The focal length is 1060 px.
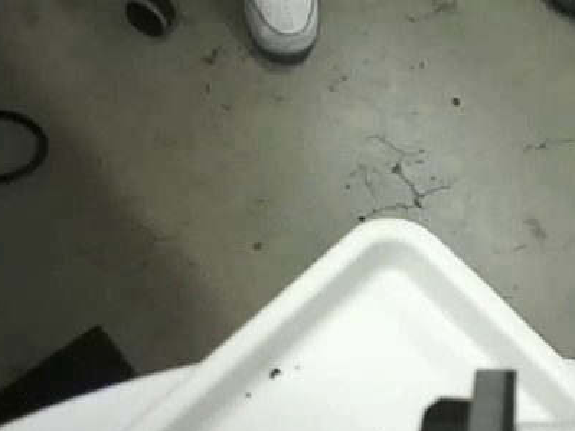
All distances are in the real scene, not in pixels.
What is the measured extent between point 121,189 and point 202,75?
0.677ft

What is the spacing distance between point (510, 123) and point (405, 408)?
1.067 m

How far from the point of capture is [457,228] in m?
1.428

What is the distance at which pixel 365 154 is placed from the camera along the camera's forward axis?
146.8 cm

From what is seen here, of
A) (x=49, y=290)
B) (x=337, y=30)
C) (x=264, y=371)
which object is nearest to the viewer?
(x=264, y=371)

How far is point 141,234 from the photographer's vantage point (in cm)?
138.6

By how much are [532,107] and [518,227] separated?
19.6cm

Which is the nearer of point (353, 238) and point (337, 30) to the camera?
point (353, 238)

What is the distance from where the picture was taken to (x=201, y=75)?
1.497 metres

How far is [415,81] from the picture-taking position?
5.009ft

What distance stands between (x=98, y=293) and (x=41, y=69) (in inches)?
13.02

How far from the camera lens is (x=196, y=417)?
46.8 centimetres

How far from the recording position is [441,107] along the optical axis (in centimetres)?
151.2

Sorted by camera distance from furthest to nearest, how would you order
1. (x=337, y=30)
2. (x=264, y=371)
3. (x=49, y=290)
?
(x=337, y=30) > (x=49, y=290) > (x=264, y=371)

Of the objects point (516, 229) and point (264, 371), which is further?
point (516, 229)

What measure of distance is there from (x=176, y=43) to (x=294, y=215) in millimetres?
302

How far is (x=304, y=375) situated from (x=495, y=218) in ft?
3.215

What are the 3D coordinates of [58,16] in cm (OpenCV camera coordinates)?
(-31.0, -26.8, 151.0)

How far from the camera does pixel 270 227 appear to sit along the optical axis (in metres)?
1.406

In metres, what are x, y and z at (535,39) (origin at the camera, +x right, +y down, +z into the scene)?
(0.369, -0.260, 1.579)

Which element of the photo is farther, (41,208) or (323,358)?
(41,208)

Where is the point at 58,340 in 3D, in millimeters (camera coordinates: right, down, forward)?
(-279, 155, 1310)

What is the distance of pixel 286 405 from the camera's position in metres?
0.495
